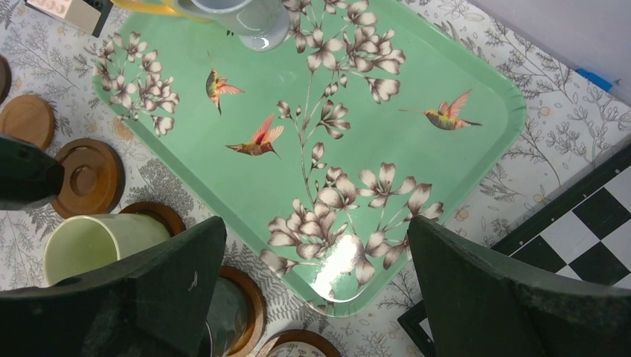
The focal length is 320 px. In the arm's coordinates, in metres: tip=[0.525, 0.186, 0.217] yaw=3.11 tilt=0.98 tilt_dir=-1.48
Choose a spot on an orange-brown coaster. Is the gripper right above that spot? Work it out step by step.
Orange-brown coaster: pixel (93, 186)
Spot straight below the gripper: (353, 216)
Offset right in the image ≈ -0.333 m
Offset up in the image ≈ 0.037 m
Image right, in the arm's axes = (cos(yaw), sin(yaw)) = (cos(3.11), sin(3.11)) = (-1.000, 0.032)
Image up, in the arm's axes = (-sin(yaw), cos(yaw)) = (-0.032, -1.000)
Move = offset right · image right + offset up · image up = -0.333 · (-1.000, 0.032) + 0.037 · (-0.032, -1.000) = (0.332, -0.048) m
Target = tip + move = (0.525, 0.186) + (0.332, -0.048) = (0.857, 0.138) m
Distance to move = √(0.332² + (-0.048)²) = 0.335 m
Lined up (within 0.02 m)? 0.335 ≥ 0.02, so no
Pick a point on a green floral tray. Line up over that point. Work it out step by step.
Green floral tray: pixel (305, 132)
Spot straight below the gripper: (353, 216)
Offset right in the image ≈ -0.052 m
Offset up in the image ≈ 0.094 m
Image right, in the arm's axes = (cos(yaw), sin(yaw)) = (cos(3.11), sin(3.11)) = (-1.000, 0.032)
Image up, in the arm's axes = (-sin(yaw), cos(yaw)) = (-0.032, -1.000)
Move = offset right · image right + offset up · image up = -0.052 · (-1.000, 0.032) + 0.094 · (-0.032, -1.000) = (0.049, -0.096) m
Target = tip + move = (0.525, 0.186) + (0.049, -0.096) = (0.574, 0.090) m
Distance to move = √(0.049² + (-0.096)²) = 0.108 m
Lined up already (within 0.02 m)? 0.108 ≥ 0.02, so no
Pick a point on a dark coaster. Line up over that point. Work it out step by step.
Dark coaster: pixel (158, 211)
Spot straight below the gripper: (353, 216)
Offset right in the image ≈ -0.235 m
Offset up in the image ≈ 0.006 m
Image right, in the arm's axes = (cos(yaw), sin(yaw)) = (cos(3.11), sin(3.11)) = (-1.000, 0.032)
Image up, in the arm's axes = (-sin(yaw), cos(yaw)) = (-0.032, -1.000)
Move = offset right · image right + offset up · image up = -0.235 · (-1.000, 0.032) + 0.006 · (-0.032, -1.000) = (0.235, -0.014) m
Target = tip + move = (0.525, 0.186) + (0.235, -0.014) = (0.760, 0.172) m
Distance to move = √(0.235² + (-0.014)²) = 0.235 m
Lined up already (within 0.02 m)? 0.235 ≥ 0.02, so no
